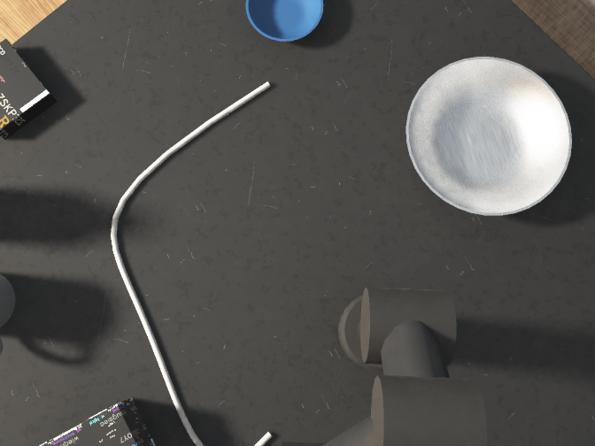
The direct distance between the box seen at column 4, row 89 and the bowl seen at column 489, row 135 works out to 57.5 cm.
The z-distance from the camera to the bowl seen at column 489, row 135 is 81.3 cm.
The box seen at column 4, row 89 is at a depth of 78.1 cm.
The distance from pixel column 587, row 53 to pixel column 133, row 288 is 80.4 cm.
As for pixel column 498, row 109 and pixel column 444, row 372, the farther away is pixel column 498, row 109.
